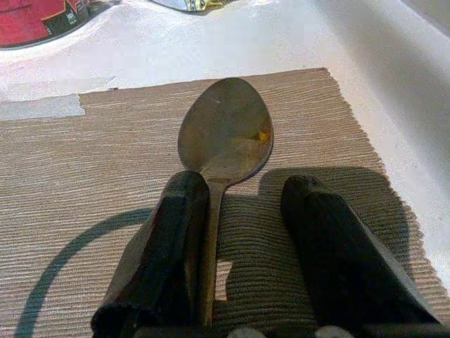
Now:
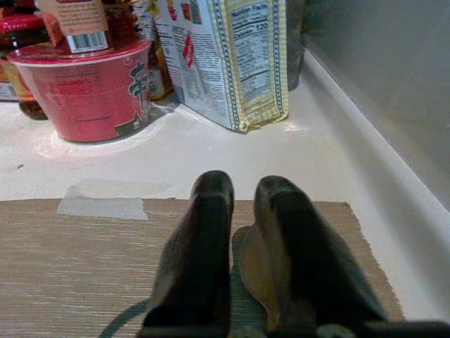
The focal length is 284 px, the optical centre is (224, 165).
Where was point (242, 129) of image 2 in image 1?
[199, 7]
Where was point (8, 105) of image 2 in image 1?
out of view
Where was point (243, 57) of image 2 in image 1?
out of view
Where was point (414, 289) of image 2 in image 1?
[400, 141]
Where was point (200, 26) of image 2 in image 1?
out of view
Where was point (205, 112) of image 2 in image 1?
out of view
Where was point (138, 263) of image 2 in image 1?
[71, 158]
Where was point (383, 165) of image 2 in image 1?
[367, 10]
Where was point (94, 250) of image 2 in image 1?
[20, 152]
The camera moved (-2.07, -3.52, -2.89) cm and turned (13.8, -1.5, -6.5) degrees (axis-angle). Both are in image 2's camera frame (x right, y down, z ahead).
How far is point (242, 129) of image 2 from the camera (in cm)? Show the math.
Same point in image 1: (199, 7)
Lens distortion: small
Corrected for the turn = (199, 7) rotated by (-13.8, 1.5, 6.5) degrees = (221, 86)
Shift in y = 86 - 129 = -43 px
Pixels from centre = 86 - 165 = -79 px
Depth = (focal length * move down - pixels from centre * move ahead) / shift = (284 * (-3.52) - (-79) * (-2.89)) / (-43) = (-999.68 - 228.31) / (-43) = -1227.99 / (-43) = 28.6 cm
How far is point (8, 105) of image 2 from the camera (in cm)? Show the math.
Same point in image 1: out of view, so can't triangulate
Depth by eye ≈ 38.8 cm
